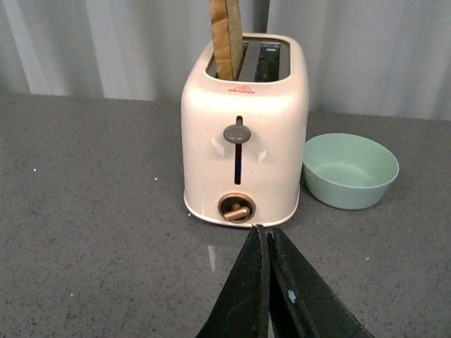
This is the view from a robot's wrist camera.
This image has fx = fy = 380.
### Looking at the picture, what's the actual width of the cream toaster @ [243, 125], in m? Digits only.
0.118

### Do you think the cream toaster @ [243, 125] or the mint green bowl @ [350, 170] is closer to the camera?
cream toaster

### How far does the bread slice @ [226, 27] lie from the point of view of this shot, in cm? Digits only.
36.0

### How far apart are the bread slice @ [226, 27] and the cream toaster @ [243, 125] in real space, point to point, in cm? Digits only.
10.2

